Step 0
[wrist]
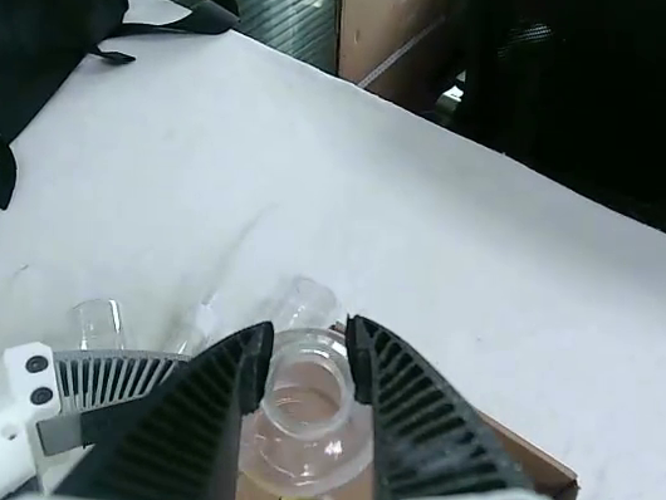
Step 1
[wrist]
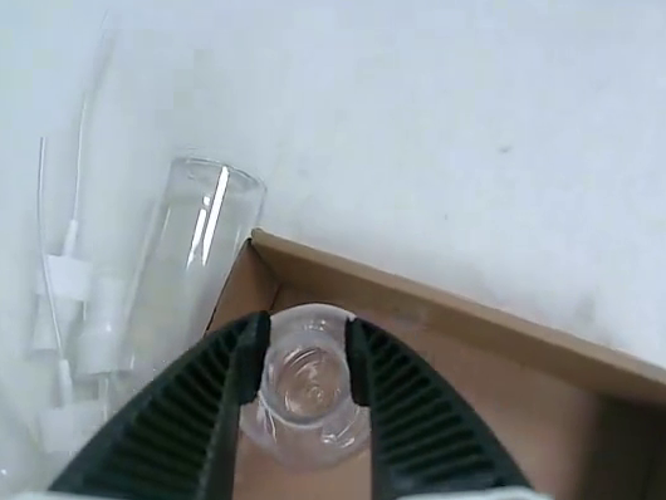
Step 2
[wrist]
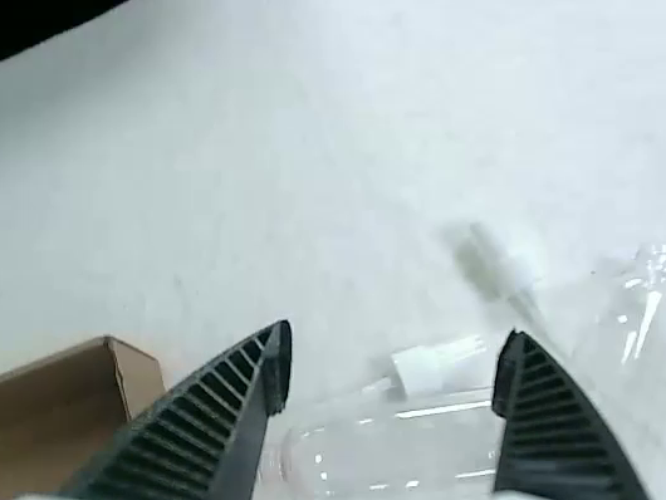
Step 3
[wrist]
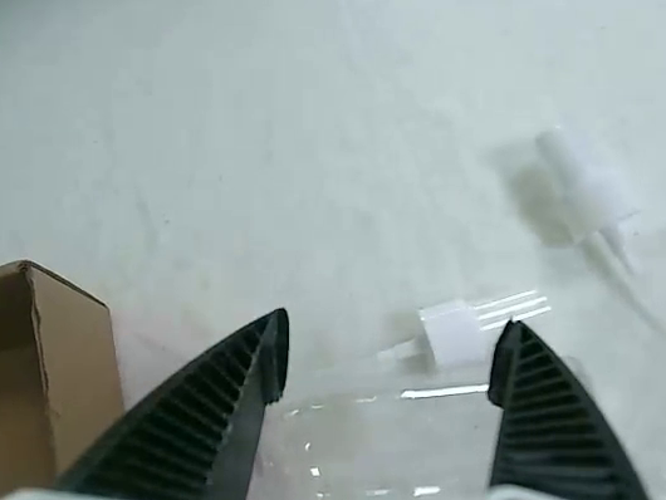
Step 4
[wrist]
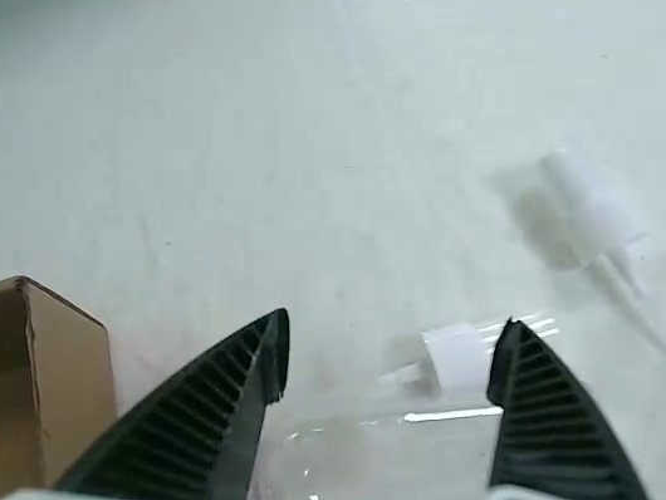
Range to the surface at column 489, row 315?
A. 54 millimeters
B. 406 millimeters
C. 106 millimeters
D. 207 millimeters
D
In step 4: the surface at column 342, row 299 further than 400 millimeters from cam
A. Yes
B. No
B
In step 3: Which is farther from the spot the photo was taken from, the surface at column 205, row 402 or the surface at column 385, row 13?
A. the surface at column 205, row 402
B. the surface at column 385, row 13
B
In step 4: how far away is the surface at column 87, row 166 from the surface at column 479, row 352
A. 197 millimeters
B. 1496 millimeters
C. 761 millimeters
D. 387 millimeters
A
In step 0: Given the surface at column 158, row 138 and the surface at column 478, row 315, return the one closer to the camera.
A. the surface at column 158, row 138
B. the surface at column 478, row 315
B
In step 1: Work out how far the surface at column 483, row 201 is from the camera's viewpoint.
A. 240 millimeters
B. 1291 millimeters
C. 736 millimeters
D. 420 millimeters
A
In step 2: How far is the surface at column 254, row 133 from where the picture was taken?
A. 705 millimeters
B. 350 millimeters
B
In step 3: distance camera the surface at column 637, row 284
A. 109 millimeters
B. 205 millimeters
B
